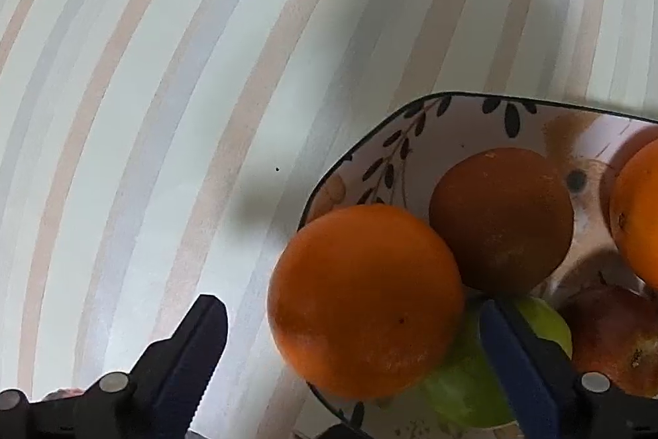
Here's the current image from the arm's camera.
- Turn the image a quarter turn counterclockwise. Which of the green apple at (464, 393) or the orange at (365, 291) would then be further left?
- The orange
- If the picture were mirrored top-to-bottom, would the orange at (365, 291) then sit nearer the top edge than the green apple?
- No
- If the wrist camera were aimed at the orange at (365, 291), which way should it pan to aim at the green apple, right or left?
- Right
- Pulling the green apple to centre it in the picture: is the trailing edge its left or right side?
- Right
